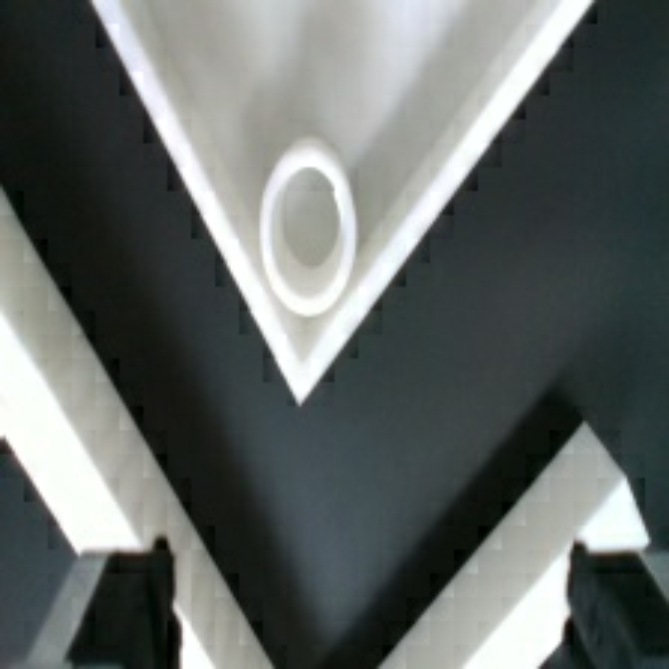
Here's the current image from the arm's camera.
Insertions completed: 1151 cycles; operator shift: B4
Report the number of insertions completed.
1151 cycles have been completed.
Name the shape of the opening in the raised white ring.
The opening is round, and looks oval from this angle.
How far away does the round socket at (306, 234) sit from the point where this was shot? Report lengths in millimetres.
180
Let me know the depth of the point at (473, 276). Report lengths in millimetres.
188
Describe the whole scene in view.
Several white pieces with straight edges stand out against a dark, plain surface. One comes to a point near the middle and has a raised ring inside it, while two others extend in from the lower left and lower right. Dark gripper fingertips show at the bottom corners.
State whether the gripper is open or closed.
The gripper is open, with its fingertips far apart.
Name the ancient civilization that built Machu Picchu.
Machu Picchu was built by the Inca.
